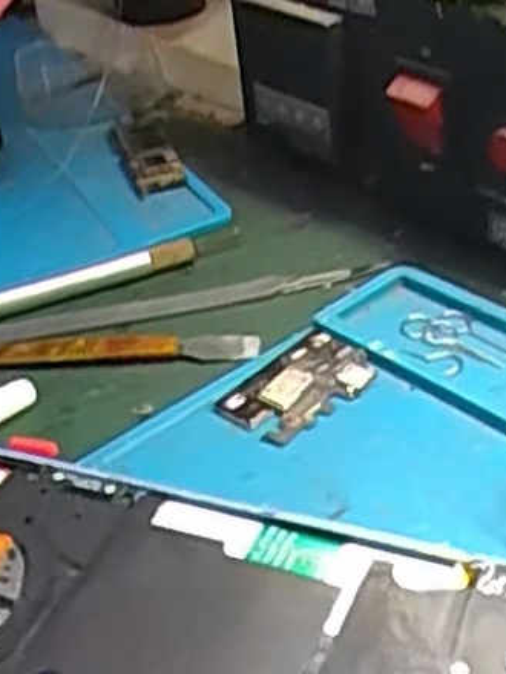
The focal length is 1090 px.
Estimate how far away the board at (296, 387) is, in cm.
30.2
